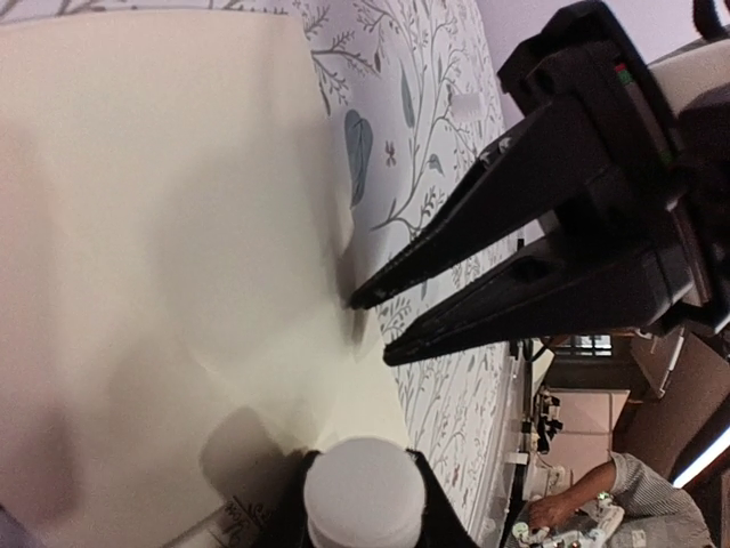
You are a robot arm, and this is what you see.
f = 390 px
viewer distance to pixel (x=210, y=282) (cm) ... 7.1
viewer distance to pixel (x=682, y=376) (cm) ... 275.4
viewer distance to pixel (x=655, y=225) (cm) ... 7.6
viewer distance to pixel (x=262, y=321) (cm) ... 8.4
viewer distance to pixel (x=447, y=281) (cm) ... 21.6
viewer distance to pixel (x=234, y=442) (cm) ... 7.4
